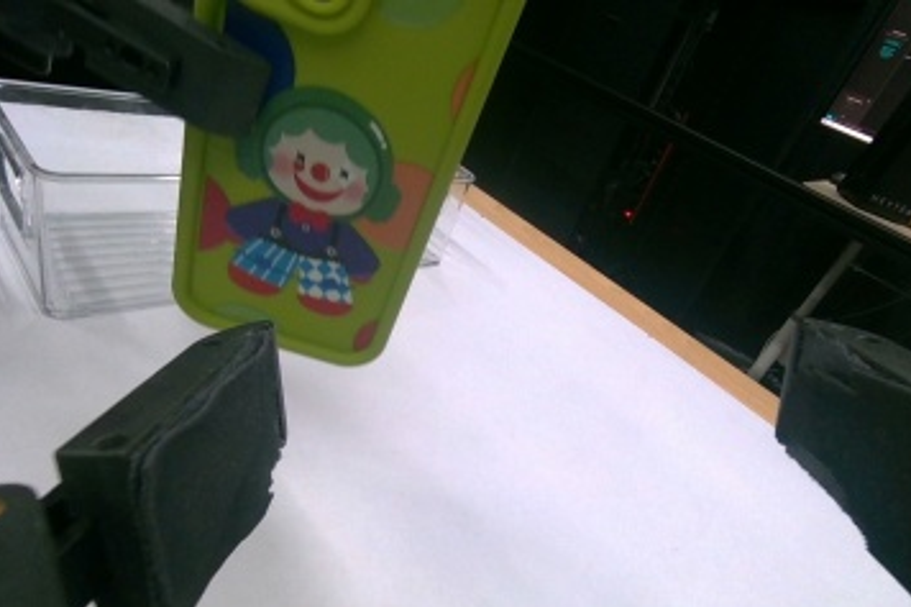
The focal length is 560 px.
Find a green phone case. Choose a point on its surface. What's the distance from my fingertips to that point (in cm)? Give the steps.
Where the fingertips would meet: pixel (526, 339), depth: about 11.2 cm
Green phone case: pixel (313, 198), depth: about 16.5 cm
Ahead = object depth - fingertip depth = 16.5 - 11.2 = 5.3 cm
Right of the fingertips: about -5.9 cm
Down from the fingertips: about -3.9 cm
Total distance = sqrt(ahead^2 + right^2 + down^2) = sqrt(5.3^2 + (-5.9)^2 + (-3.9)^2) = 8.8 cm
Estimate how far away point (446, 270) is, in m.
0.425
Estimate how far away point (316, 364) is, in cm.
28.9
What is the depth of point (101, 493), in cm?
5.3
